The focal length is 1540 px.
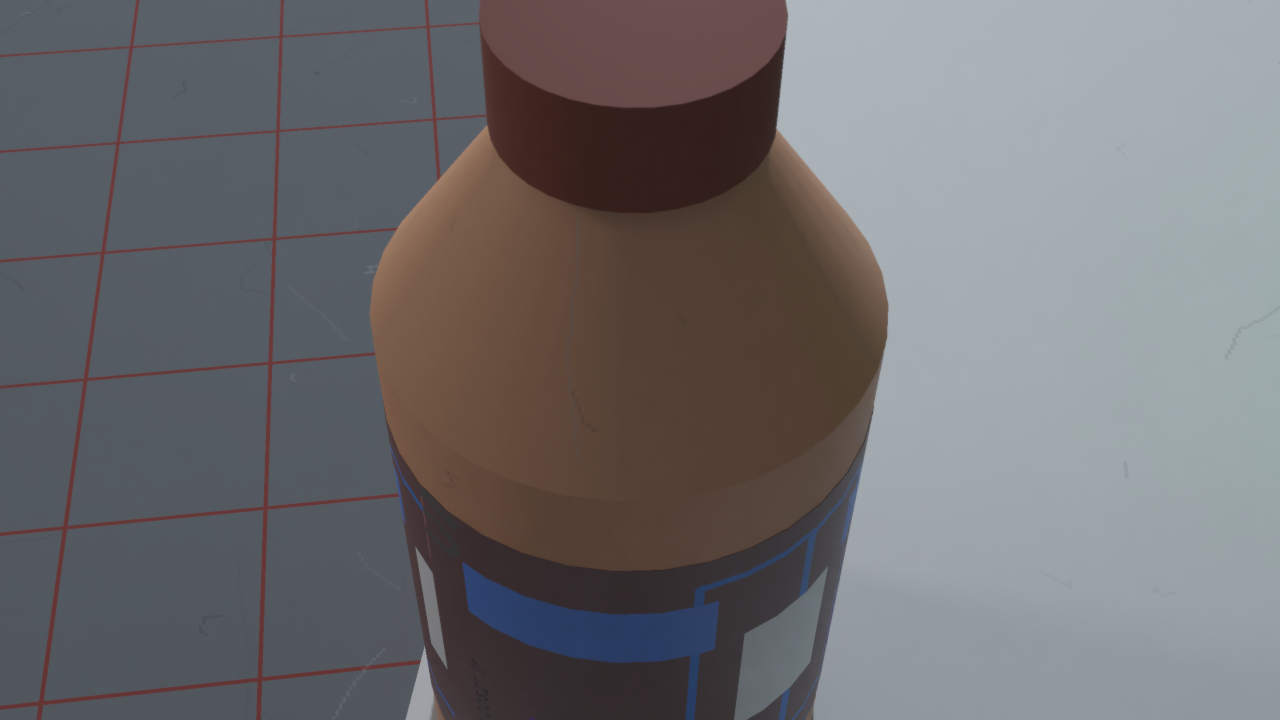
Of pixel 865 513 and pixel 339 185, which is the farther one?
pixel 339 185

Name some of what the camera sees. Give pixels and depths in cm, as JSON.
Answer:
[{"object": "bottle", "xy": [628, 375], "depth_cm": 15.6}]

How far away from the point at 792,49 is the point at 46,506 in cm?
19.1

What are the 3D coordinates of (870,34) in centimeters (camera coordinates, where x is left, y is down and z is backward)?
(-5.4, -7.6, -36.1)

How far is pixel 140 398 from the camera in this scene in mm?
286

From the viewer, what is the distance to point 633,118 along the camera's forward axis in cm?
14.0

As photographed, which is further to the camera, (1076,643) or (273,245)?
(273,245)

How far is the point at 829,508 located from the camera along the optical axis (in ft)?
0.59

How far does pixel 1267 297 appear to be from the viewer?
12.04 inches

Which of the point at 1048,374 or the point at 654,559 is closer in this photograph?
the point at 654,559

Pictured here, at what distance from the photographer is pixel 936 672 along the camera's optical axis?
248 mm

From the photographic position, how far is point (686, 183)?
0.15 metres

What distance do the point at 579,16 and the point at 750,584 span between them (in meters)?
0.07

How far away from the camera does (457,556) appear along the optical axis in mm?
179

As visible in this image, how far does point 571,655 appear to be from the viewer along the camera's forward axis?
18.3 cm

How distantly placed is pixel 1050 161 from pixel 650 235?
0.20m

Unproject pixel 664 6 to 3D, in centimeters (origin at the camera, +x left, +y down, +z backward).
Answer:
(-0.2, -3.4, -15.0)
